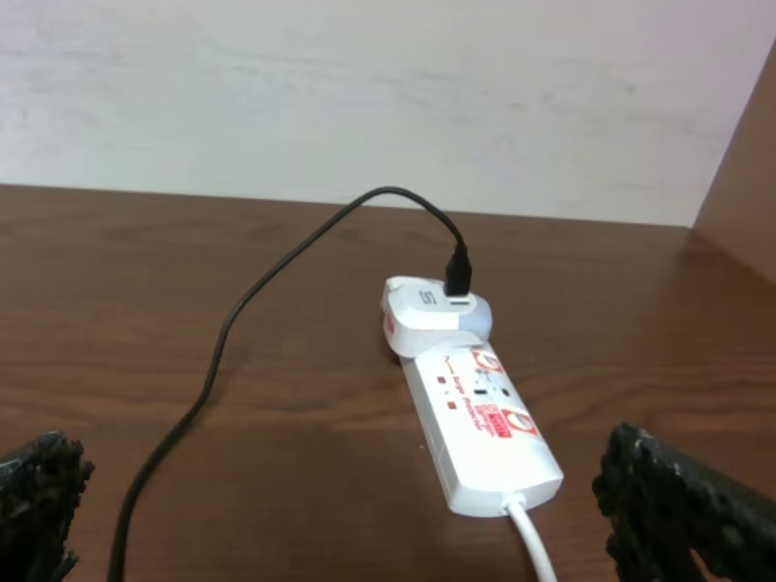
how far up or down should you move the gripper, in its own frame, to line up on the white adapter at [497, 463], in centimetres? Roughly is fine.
Move 13 cm down.
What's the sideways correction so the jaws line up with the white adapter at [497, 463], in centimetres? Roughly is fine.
I'd say 9 cm right.
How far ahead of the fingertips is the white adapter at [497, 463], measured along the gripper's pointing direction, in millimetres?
144 mm or so.
